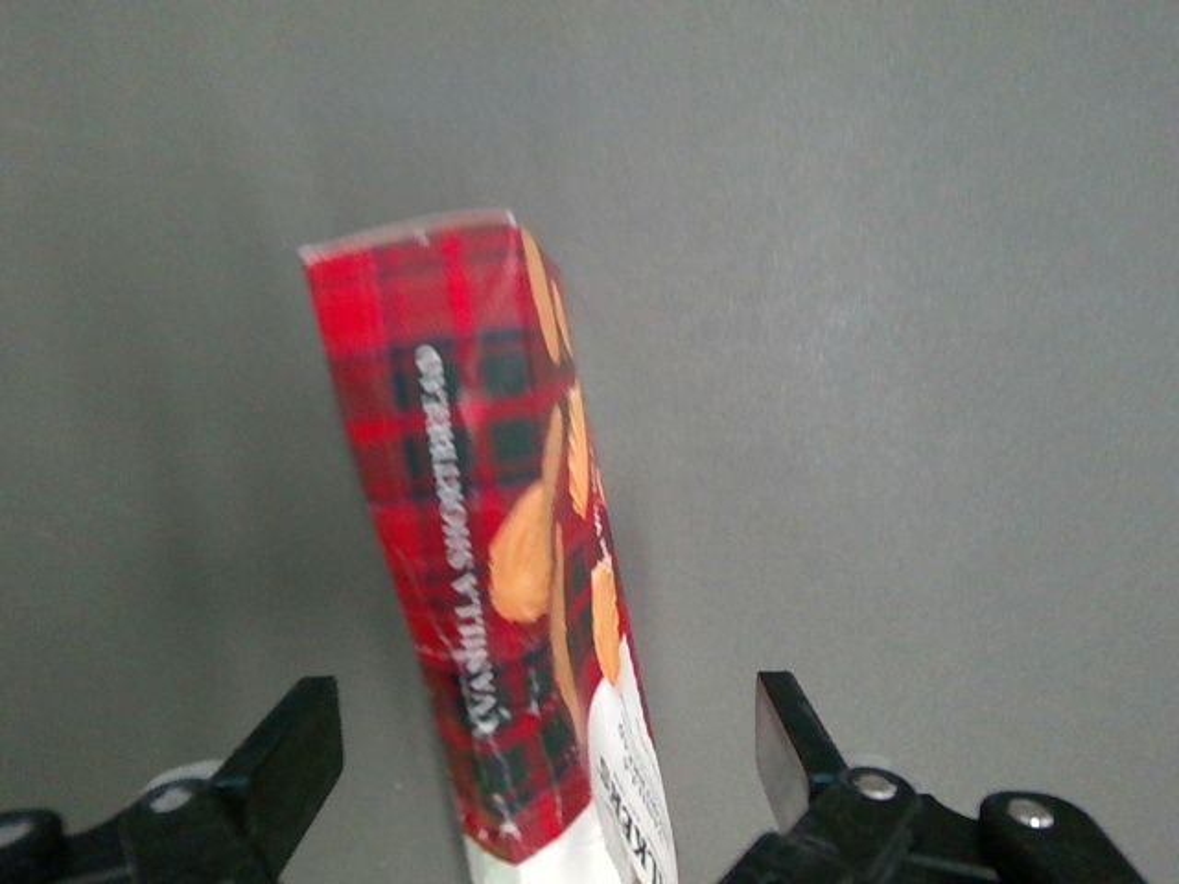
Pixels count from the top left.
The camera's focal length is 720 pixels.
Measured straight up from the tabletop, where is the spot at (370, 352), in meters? 0.111
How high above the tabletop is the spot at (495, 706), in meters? 0.114
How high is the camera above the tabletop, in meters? 0.241
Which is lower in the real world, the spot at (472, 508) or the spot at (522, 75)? spot at (522, 75)
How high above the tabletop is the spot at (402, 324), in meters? 0.111
